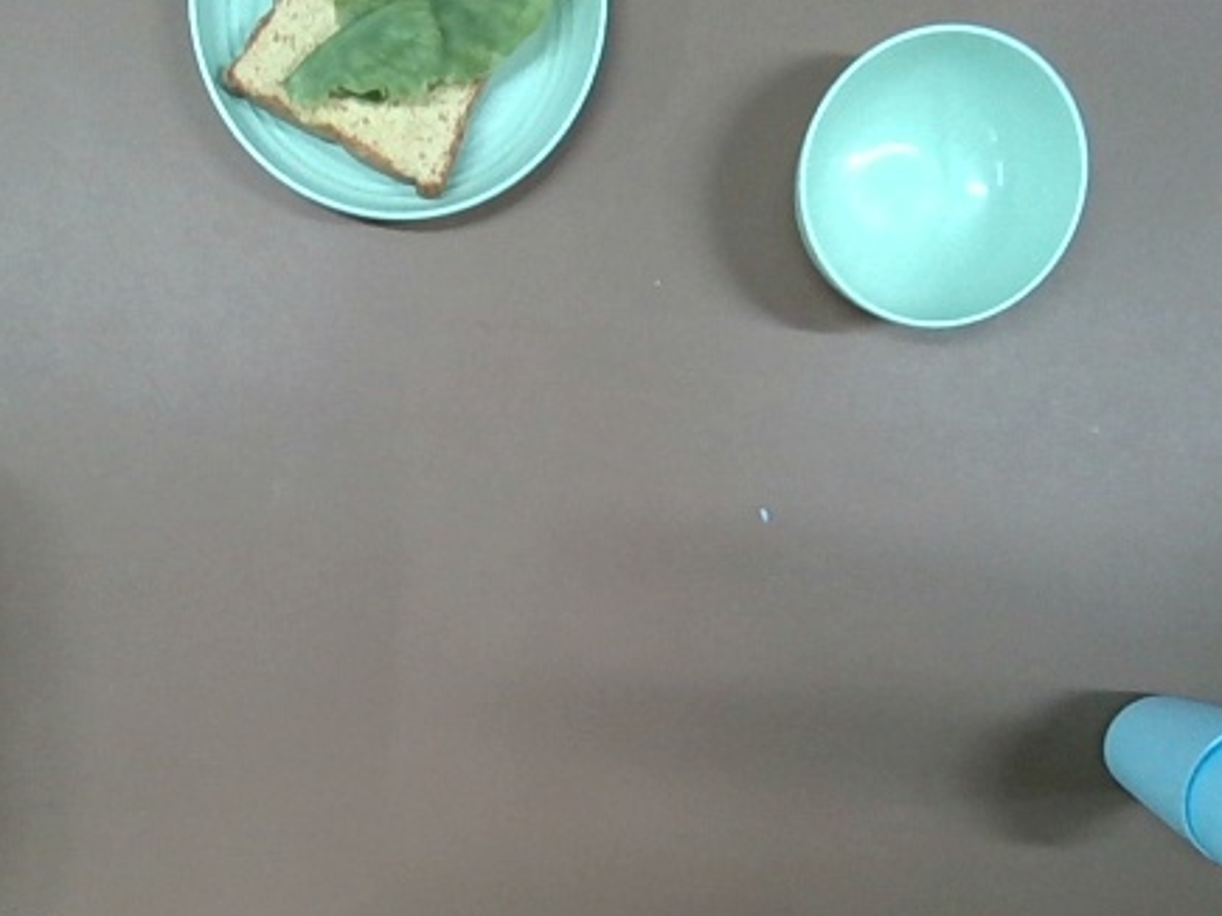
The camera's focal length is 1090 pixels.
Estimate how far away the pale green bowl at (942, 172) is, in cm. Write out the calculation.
Actual span ≈ 13.4 cm
Opposite edges: (842, 75), (1043, 276)
Span in the image = √((1043 - 842)² + (276 - 75)²) = 284 px
Distance = focal length × actual span / span in the image = 1090 × 13.4 / 284 = 51.4 cm
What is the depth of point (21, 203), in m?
0.552
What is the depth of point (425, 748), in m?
0.602
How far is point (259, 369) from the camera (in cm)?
56.6
